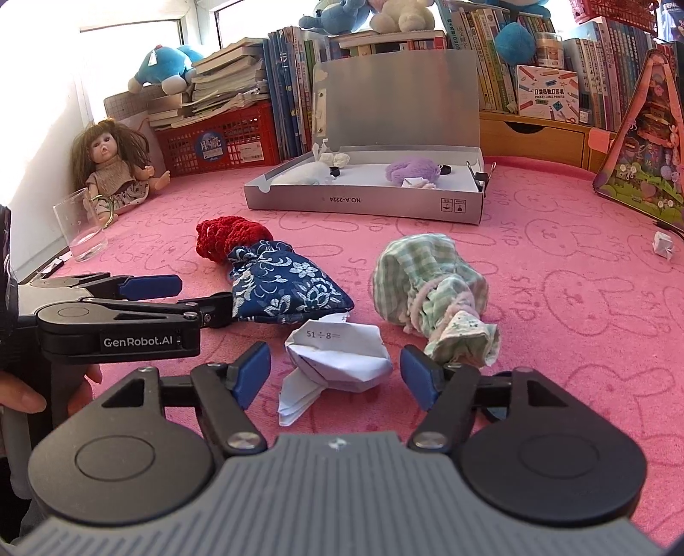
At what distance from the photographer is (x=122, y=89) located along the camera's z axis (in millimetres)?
601

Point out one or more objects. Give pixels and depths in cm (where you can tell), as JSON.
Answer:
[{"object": "crumpled paper", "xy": [339, 355], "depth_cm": 13.8}, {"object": "clear glass", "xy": [81, 231]}, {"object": "green checked pouch", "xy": [427, 291], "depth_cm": 16.6}, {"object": "doll", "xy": [113, 170], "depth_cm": 54.0}]

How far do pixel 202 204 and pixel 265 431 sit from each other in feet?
1.424

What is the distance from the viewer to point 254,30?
71.7 cm

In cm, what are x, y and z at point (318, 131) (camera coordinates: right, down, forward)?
(-3.9, -26.9, 57.2)

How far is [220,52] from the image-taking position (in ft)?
1.755

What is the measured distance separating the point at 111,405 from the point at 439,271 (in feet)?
0.532

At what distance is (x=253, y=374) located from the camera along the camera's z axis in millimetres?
104

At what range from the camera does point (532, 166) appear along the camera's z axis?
45.3 centimetres

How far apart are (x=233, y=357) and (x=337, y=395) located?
7.6 centimetres

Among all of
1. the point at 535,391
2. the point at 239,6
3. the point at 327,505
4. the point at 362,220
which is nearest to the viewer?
the point at 327,505

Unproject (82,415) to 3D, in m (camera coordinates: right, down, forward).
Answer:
(-0.061, 0.034, 0.051)

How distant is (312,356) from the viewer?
0.445 ft

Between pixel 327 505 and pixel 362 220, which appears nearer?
pixel 327 505

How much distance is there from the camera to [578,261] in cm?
23.2

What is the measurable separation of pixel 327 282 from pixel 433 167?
0.262 metres

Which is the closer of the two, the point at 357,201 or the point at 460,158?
the point at 357,201

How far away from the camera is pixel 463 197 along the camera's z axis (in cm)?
29.7
